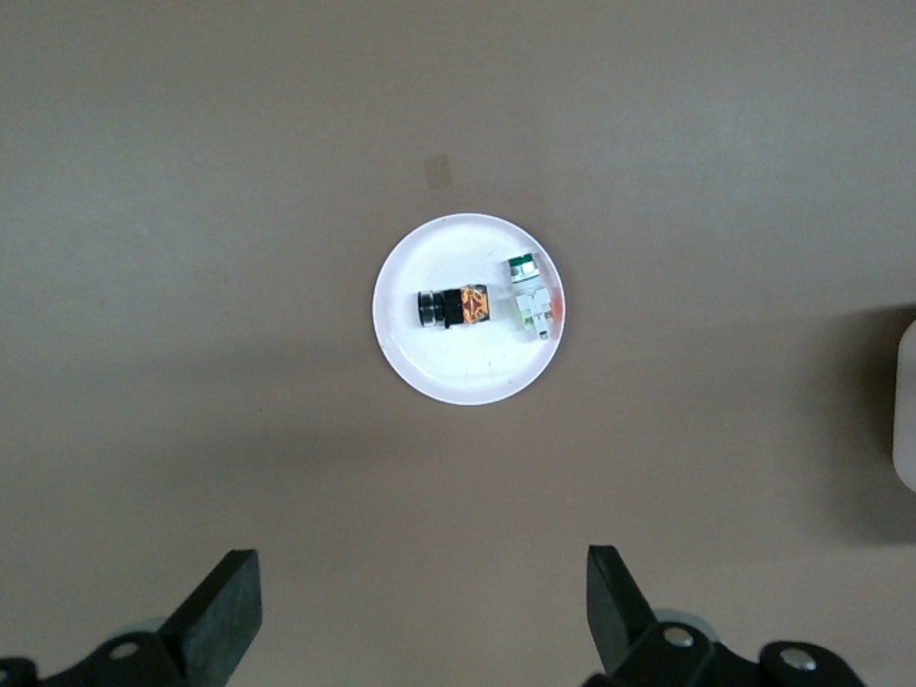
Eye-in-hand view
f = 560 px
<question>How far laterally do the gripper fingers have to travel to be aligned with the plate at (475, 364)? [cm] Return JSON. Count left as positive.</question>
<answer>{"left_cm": -2.3}</answer>
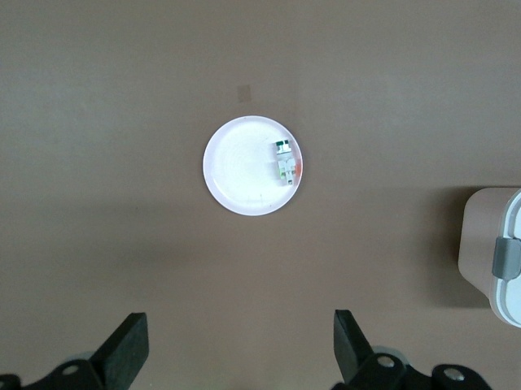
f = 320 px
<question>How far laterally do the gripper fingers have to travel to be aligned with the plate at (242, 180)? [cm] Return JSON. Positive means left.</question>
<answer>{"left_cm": 2.9}</answer>
